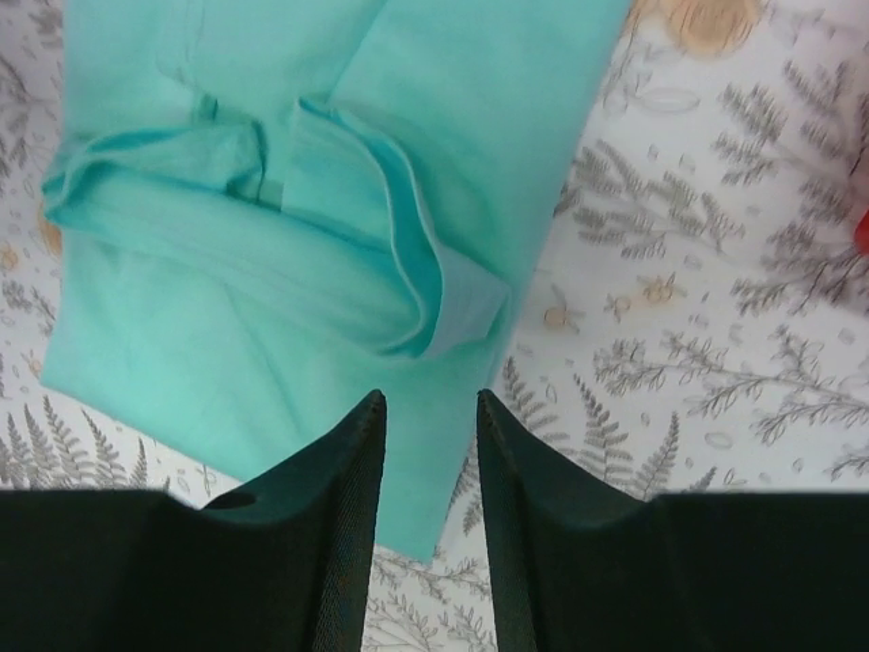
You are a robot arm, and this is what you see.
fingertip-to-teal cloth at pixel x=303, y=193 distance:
11.9cm.
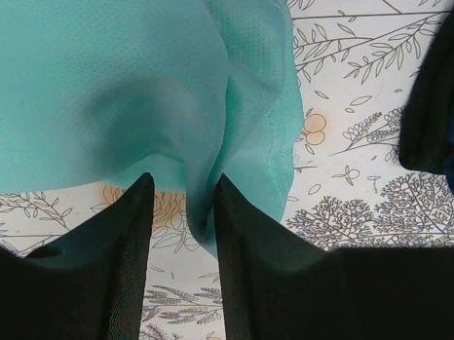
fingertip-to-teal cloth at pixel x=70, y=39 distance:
6.8cm.
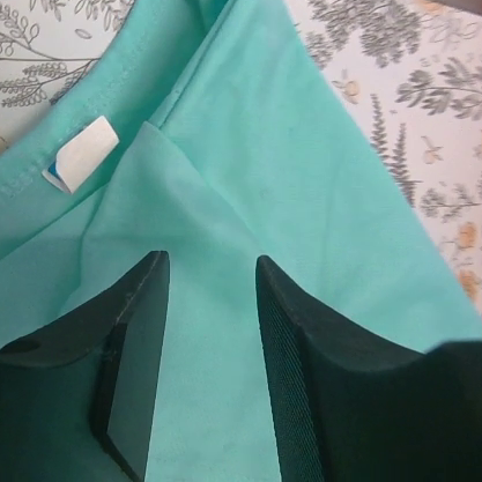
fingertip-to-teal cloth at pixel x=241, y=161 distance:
6.7cm.
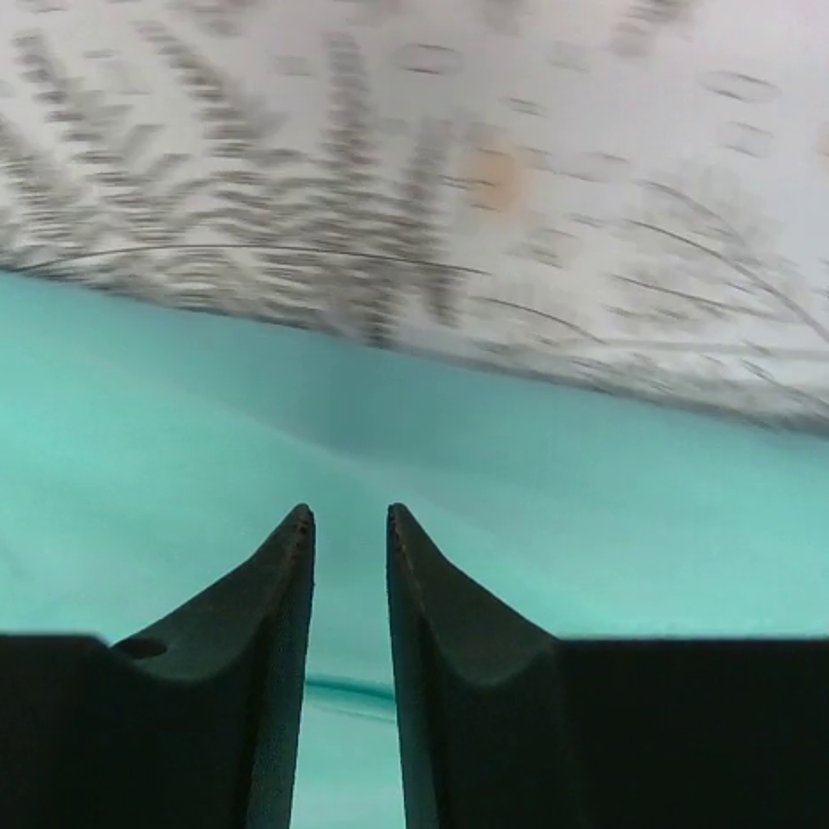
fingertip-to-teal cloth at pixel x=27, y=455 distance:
11.3cm.
